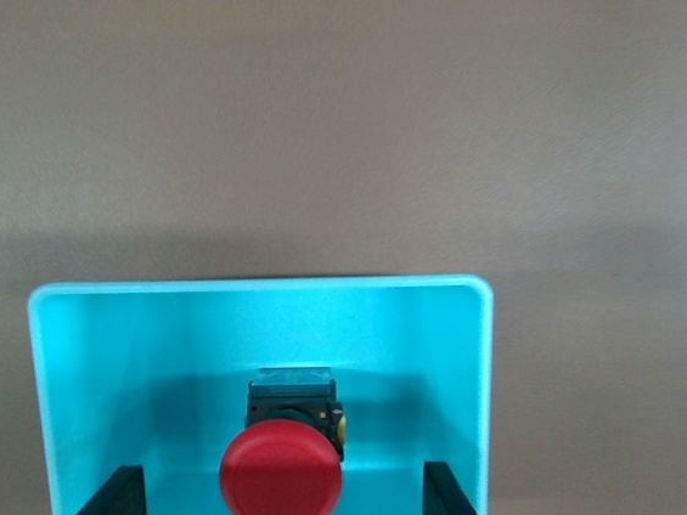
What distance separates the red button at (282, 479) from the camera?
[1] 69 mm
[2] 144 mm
2
